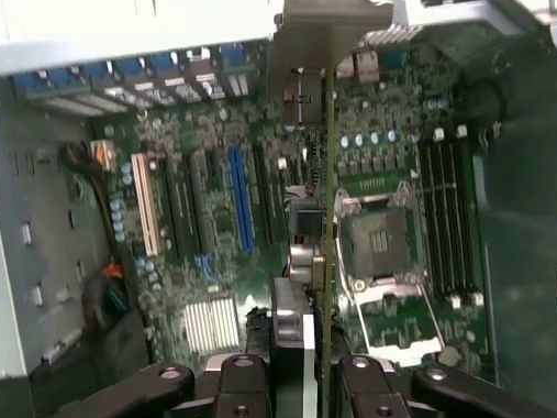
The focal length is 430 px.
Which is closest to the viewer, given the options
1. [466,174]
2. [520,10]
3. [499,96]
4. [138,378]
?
[138,378]

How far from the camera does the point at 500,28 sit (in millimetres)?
241

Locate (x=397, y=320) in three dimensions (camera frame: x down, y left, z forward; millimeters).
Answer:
(100, -107, 393)

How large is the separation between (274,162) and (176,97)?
0.098 m

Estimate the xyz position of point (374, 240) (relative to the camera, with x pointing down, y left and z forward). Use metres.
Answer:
(0.027, -0.084, 0.384)

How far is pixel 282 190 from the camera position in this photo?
0.376m

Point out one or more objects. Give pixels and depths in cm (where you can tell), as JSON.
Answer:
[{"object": "CPU socket", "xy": [378, 241], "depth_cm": 38.4}, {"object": "motherboard", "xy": [198, 259], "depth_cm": 37.6}, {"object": "gpu", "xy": [325, 259]}]

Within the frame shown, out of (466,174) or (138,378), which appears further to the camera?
(466,174)

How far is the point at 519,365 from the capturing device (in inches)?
14.00

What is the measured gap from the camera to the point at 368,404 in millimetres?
88

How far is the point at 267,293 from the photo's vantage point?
386mm

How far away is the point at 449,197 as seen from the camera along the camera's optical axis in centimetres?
38.3

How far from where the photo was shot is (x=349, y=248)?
0.385m

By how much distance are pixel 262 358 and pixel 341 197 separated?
0.917ft

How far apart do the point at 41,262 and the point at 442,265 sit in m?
0.319

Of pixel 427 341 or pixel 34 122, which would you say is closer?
pixel 34 122

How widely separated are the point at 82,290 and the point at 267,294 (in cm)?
15.2

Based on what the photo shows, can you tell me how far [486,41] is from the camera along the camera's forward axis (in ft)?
0.888
